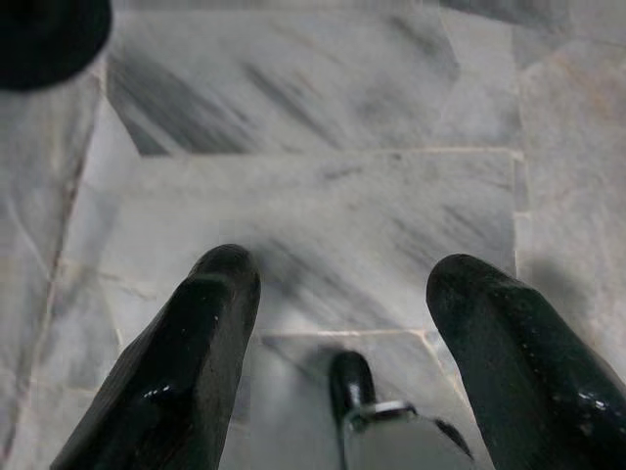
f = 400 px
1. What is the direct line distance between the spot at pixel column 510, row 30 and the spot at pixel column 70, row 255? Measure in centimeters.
92.6 cm.
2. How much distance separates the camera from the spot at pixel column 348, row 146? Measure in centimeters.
71.7 cm.
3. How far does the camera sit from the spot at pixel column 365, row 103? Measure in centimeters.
74.0 cm.
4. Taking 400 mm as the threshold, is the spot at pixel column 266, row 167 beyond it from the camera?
Yes.
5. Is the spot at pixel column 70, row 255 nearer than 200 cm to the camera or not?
Yes.
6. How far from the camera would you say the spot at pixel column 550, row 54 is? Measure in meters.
0.785 m.
